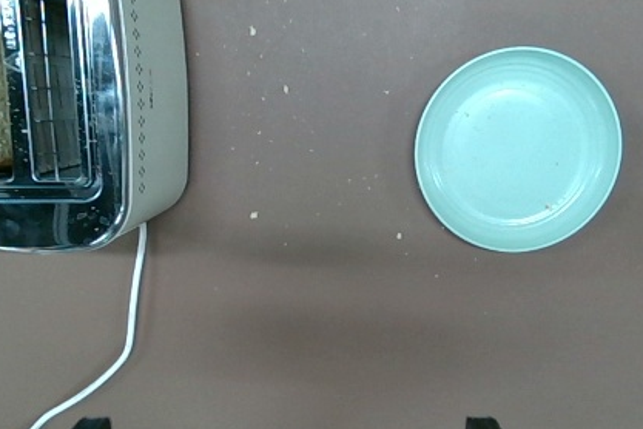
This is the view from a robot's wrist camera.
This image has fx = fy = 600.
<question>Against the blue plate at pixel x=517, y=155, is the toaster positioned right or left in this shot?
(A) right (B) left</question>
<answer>B</answer>
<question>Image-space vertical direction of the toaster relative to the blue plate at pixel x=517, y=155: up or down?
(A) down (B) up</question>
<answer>B</answer>
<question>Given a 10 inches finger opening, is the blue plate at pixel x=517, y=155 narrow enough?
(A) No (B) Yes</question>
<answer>B</answer>
